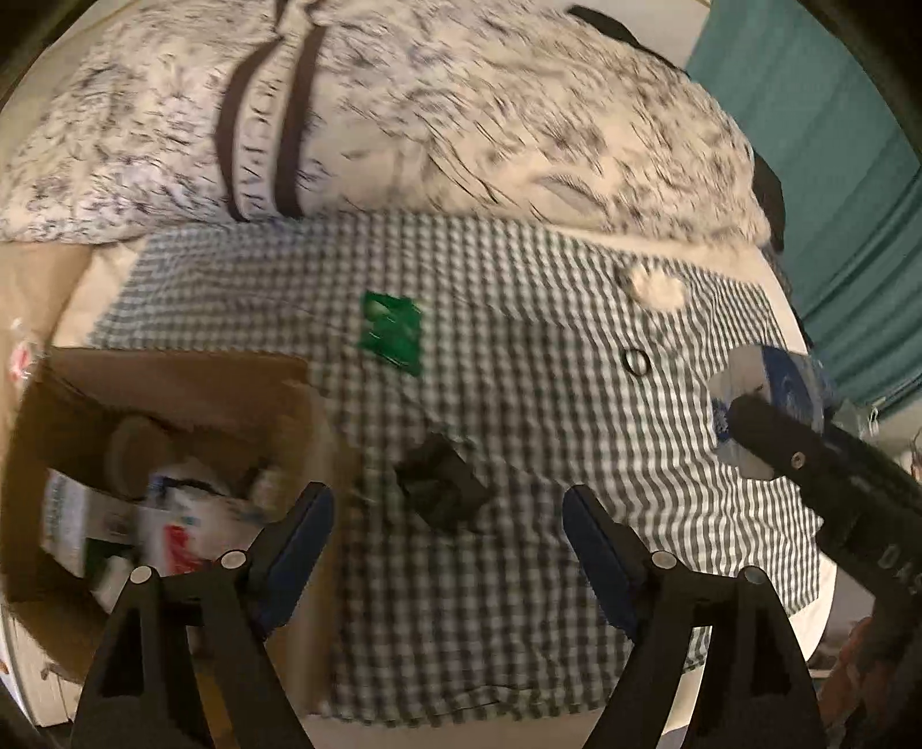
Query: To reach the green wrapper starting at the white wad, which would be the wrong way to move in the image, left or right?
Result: Right
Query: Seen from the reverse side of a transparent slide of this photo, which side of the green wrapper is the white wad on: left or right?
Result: Left
